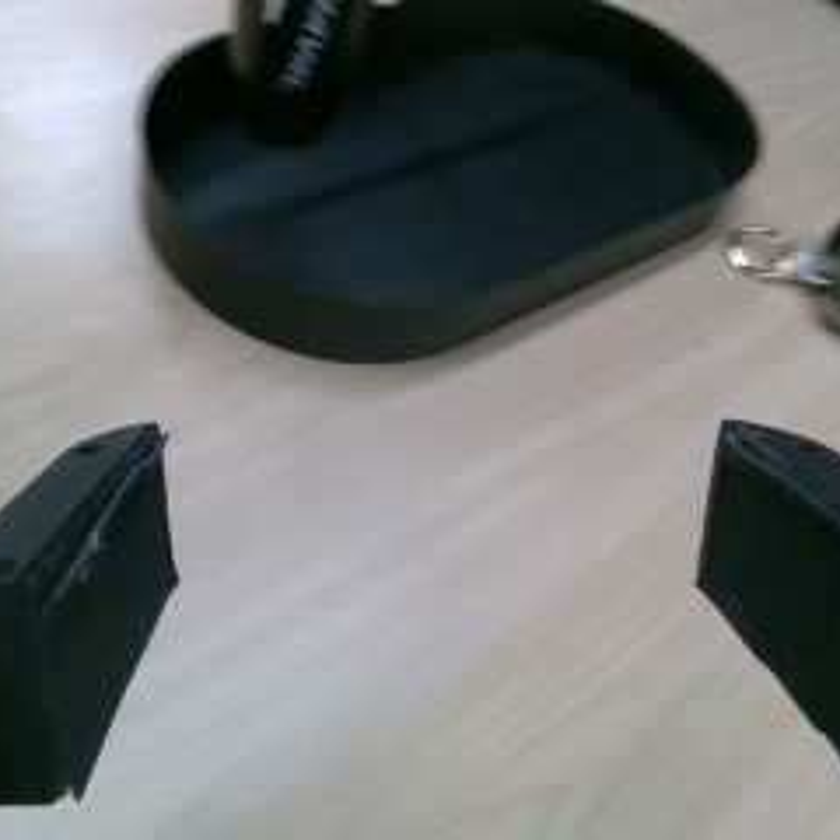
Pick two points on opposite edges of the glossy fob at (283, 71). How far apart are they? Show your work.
Physical size: about 3.5 cm
Edges: (236, 71), (348, 71)
Apparent size = 348 - 236 = 112 px
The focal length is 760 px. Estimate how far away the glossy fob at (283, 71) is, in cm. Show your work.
Distance from the camera = focal length * physical size / apparent size = 760 * 3.5 / 112 = 23.8 cm
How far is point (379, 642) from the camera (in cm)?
20.2
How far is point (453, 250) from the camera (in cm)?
29.6
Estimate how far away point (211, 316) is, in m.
0.252
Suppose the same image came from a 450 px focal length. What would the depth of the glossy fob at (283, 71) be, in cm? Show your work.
Distance from the camera = focal length * physical size / apparent size = 450 * 3.5 / 112 = 14.1 cm
